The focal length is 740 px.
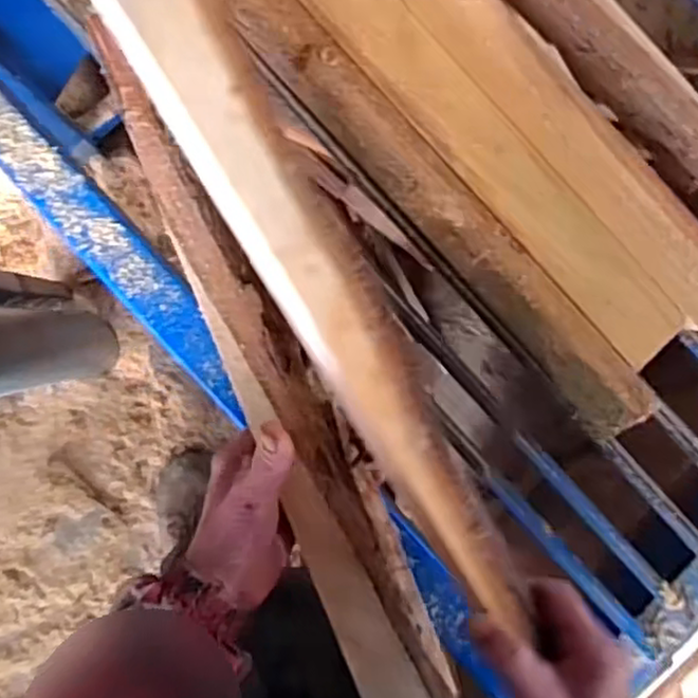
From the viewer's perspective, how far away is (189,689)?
1.462 ft

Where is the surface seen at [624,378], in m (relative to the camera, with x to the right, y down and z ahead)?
(0.193, 0.019, 0.527)

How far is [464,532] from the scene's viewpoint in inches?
16.97

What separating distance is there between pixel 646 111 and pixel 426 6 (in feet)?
0.586

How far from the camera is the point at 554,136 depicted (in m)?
0.520

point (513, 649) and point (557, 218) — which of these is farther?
point (557, 218)

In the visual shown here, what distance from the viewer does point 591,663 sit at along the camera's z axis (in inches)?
16.86

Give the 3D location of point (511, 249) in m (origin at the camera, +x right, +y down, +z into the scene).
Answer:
(0.113, -0.071, 0.516)

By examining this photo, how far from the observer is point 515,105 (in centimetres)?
51.8

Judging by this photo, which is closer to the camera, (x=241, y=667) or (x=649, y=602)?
(x=241, y=667)

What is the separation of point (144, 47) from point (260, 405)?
0.735 ft

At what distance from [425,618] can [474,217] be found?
0.285 metres

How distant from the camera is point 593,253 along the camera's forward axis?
1.731ft

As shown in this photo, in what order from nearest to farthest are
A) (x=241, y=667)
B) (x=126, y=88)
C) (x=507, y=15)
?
(x=126, y=88) → (x=241, y=667) → (x=507, y=15)

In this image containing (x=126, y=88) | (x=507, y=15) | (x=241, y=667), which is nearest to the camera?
(x=126, y=88)

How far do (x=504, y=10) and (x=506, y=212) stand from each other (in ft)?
0.474

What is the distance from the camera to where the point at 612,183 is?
526 millimetres

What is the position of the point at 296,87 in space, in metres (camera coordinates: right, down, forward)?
(-0.037, -0.185, 0.507)

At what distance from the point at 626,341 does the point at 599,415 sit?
5.7 cm

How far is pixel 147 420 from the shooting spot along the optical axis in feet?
4.546

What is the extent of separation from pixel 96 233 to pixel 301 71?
183mm

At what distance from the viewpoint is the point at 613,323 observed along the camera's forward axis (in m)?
0.529

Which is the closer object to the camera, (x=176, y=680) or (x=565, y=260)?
(x=176, y=680)
